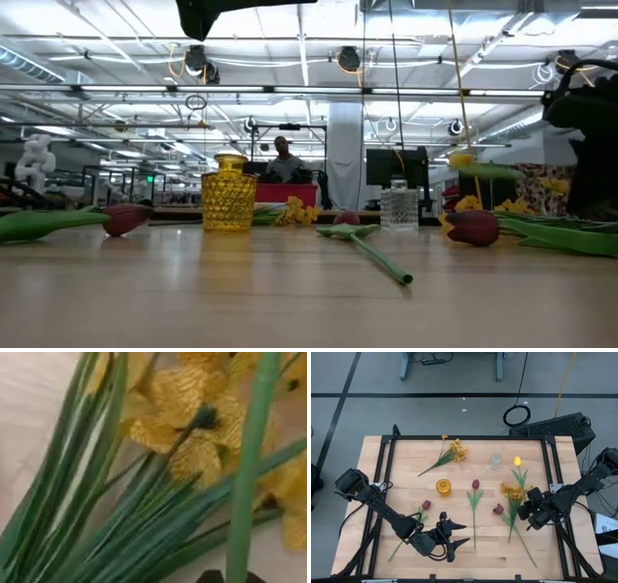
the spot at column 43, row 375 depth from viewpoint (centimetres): 18
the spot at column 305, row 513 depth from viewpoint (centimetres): 13
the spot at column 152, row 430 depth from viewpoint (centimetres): 13
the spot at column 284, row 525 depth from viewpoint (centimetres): 13
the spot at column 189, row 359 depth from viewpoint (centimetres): 14
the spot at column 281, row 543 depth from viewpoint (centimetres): 14
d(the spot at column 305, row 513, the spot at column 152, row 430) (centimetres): 5
